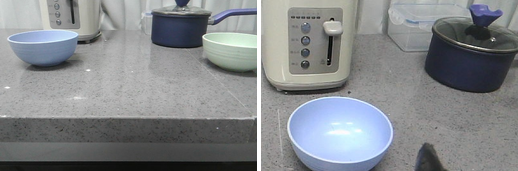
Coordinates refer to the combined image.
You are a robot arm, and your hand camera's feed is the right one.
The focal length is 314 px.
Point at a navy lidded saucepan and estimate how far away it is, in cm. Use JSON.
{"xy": [471, 54], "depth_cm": 55.2}
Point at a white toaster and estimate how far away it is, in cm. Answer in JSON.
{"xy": [308, 32], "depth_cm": 47.7}
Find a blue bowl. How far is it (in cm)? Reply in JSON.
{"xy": [340, 136], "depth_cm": 45.3}
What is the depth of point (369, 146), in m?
0.433
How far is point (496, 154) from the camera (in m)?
0.464
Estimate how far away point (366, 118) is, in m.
0.447
